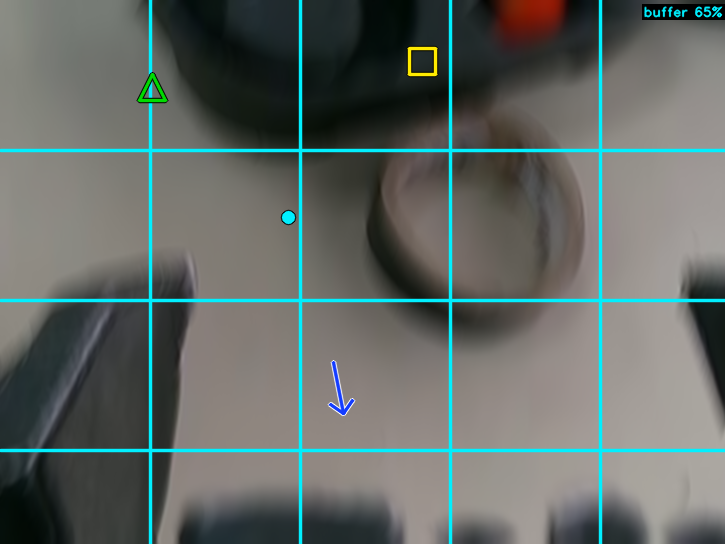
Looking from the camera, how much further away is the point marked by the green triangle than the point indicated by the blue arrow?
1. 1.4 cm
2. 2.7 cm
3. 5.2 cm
2
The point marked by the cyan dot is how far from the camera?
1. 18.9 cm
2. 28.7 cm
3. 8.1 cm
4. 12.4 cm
1
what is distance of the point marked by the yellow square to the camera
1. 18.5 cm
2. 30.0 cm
1
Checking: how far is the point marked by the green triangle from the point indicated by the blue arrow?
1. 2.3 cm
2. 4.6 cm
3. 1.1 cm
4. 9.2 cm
4
